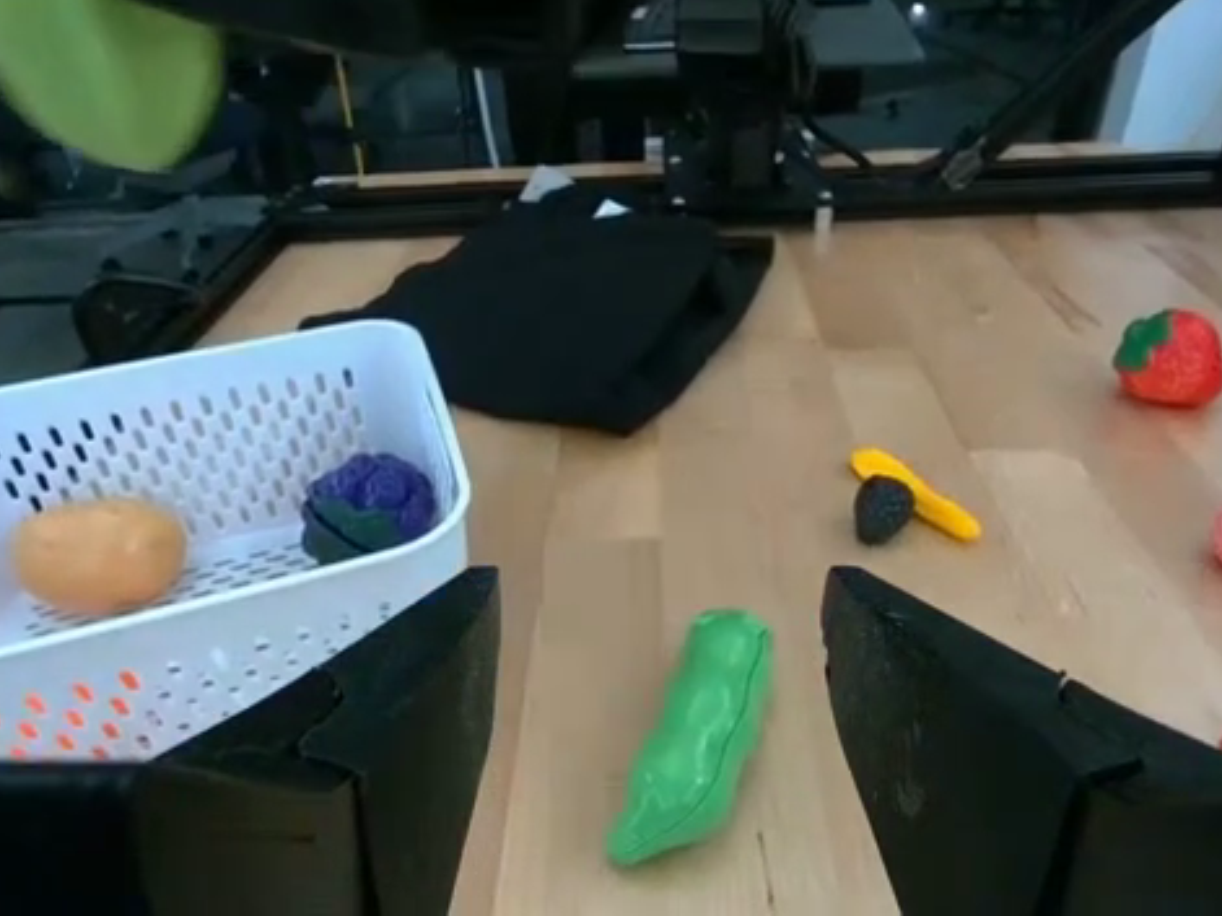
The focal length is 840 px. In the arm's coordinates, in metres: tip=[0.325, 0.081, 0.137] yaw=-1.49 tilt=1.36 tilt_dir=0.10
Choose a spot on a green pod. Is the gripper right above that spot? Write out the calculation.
Green pod: pixel (696, 735)
Going straight down, the gripper lands: below the picture
Error right in the picture ≈ 0.010 m
Error up in the picture ≈ 0.073 m
Picture right, in the arm's axes = (cos(yaw), sin(yaw)) = (cos(-1.49), sin(-1.49)) = (0.081, -0.997)
Picture up, in the arm's axes = (-sin(yaw), cos(yaw)) = (0.997, 0.081)
Move = error right × picture right + error up × picture up = 0.010 × (0.081, -0.997) + 0.073 × (0.997, 0.081) = (0.074, -0.004) m
New position = tip + move = (0.325, 0.081) + (0.074, -0.004) = (0.399, 0.077) m
Distance to move = √(0.074² + (-0.004)²) = 0.074 m
Lined up (within 0.02 m)? 0.074 ≥ 0.02, so no
